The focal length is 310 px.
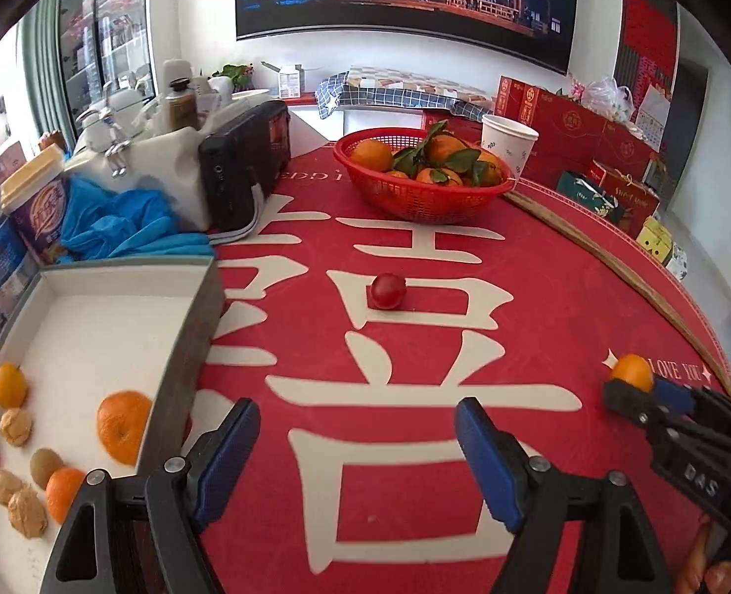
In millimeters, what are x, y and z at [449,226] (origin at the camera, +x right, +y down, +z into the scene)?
(74, -63, 258)

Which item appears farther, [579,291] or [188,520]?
[579,291]

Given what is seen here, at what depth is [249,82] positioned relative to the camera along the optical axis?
1330 mm

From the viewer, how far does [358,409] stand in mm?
142

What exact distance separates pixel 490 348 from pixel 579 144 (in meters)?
1.422

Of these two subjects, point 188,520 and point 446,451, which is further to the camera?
point 446,451

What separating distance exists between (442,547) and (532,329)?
146 millimetres

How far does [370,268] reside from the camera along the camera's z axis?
0.697 ft

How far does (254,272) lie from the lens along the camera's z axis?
0.672ft

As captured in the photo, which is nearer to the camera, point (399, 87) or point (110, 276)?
point (110, 276)

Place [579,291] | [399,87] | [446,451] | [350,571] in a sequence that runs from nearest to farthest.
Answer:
[350,571]
[446,451]
[579,291]
[399,87]

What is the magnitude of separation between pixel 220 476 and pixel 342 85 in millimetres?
1498

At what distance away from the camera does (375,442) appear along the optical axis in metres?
0.130

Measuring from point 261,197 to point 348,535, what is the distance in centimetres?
22.2

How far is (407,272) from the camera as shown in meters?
0.212

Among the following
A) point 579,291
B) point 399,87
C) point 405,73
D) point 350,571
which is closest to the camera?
point 350,571

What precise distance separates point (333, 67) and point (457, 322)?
5.770ft

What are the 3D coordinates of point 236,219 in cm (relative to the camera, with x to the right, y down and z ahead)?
(-10.4, -6.4, 22.6)

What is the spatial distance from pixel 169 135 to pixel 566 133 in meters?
1.440

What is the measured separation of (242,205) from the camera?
0.220 m

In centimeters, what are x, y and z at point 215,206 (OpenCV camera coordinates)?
(-12.0, -7.5, 21.6)

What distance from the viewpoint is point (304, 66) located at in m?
1.321

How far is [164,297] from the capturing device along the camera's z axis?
0.180 metres
